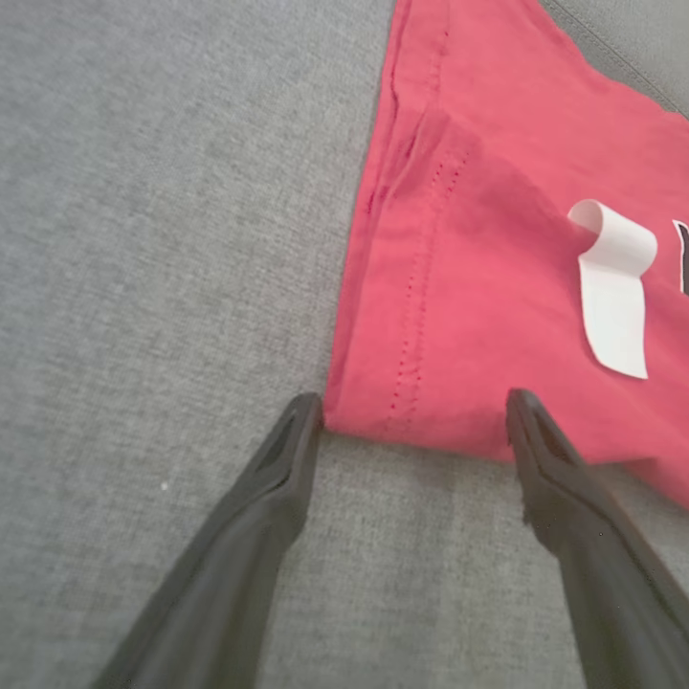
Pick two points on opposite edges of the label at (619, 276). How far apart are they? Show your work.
Physical span ≈ 5.4 cm
Endpoints: (609, 208), (634, 377)
Span in pixels = √((634 − 609)² + (377 − 208)²) = 171 px
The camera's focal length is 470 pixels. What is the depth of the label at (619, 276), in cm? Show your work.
Distance = focal length × physical span / span in pixels = 470 × 5.4 / 171 = 14.8 cm
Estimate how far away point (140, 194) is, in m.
0.099
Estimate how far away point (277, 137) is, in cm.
12.2
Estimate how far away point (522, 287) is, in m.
0.138
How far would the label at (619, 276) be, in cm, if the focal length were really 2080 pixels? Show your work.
Distance = focal length × physical span / span in pixels = 2080 × 5.4 / 171 = 65.7 cm
